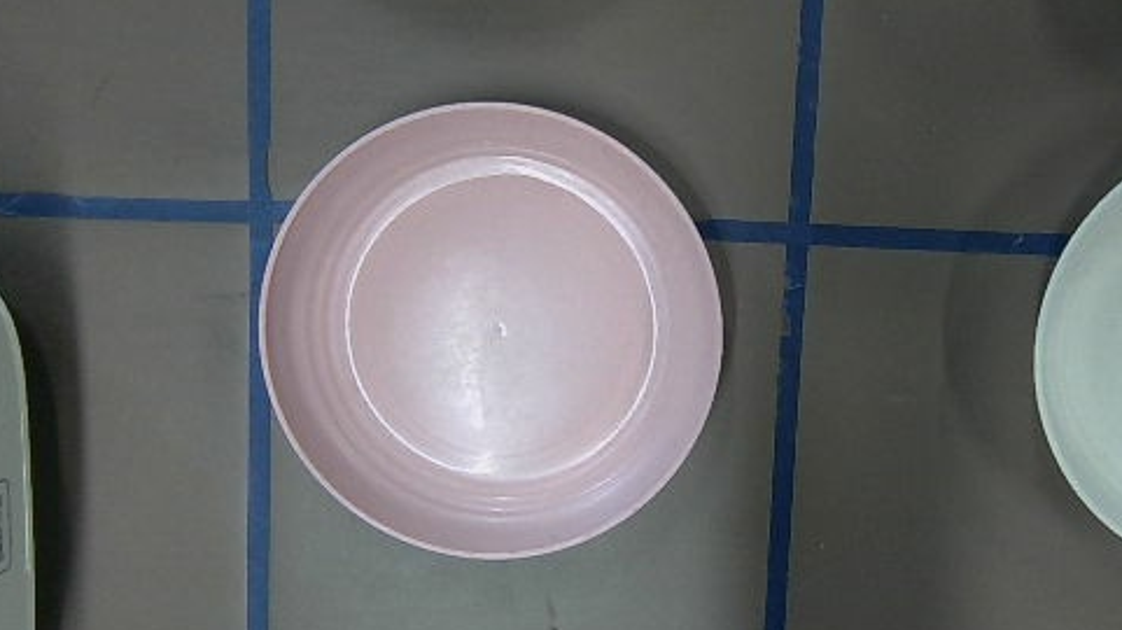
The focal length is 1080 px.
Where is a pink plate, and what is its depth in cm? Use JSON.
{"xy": [491, 327], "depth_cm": 49.9}
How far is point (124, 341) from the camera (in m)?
0.50
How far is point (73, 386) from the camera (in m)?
0.50
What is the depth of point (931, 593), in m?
0.52
